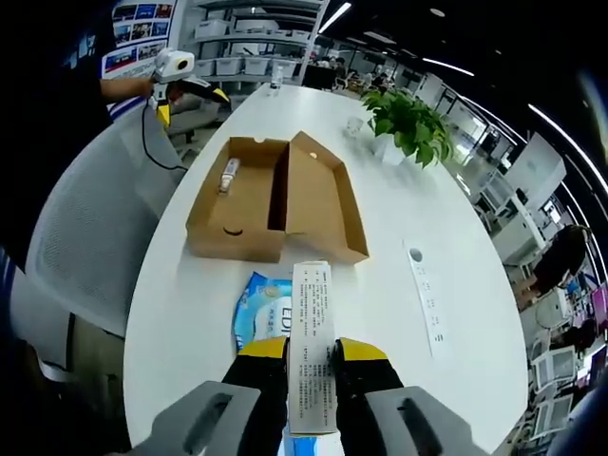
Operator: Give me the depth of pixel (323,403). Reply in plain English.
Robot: That's 0.083 metres.
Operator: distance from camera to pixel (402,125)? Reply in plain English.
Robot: The camera is 0.537 metres from pixel (402,125).
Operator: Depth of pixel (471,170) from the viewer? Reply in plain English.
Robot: Maybe 3.371 metres.
